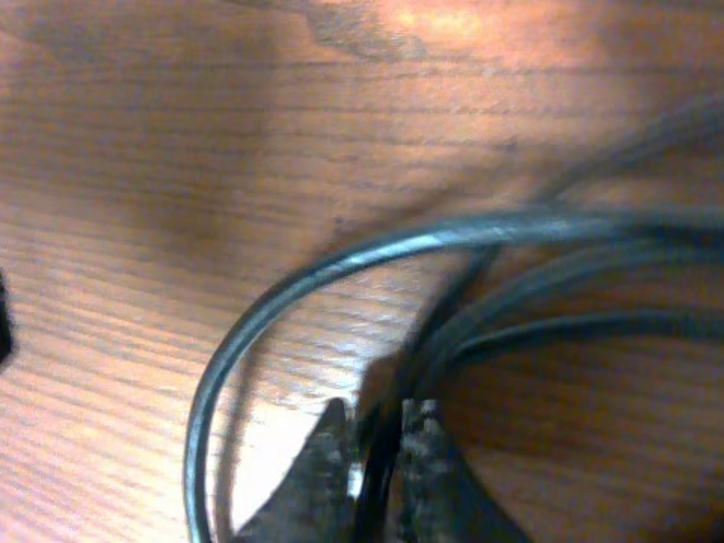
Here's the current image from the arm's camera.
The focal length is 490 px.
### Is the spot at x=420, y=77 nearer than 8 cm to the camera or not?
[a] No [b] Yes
[a]

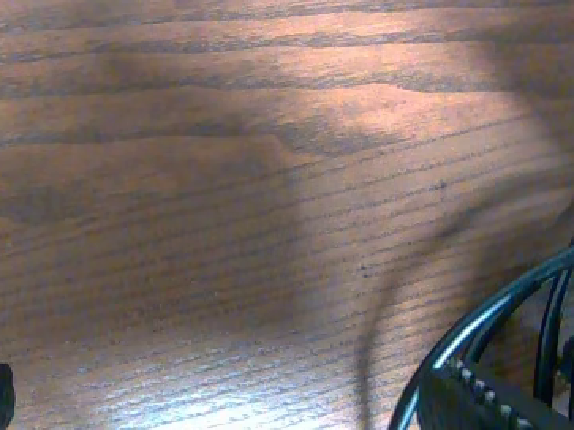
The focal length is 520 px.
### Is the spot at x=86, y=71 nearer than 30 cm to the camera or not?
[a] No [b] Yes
[b]

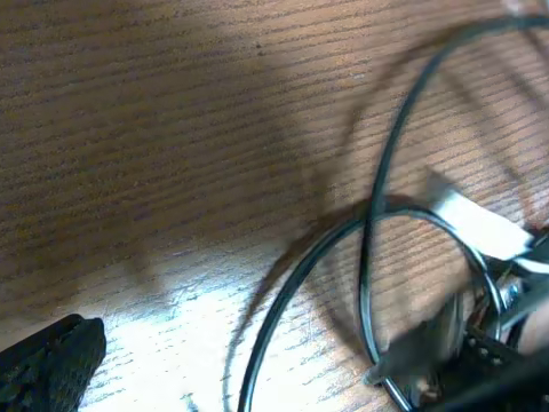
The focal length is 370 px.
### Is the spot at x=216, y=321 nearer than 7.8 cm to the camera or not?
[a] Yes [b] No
[b]

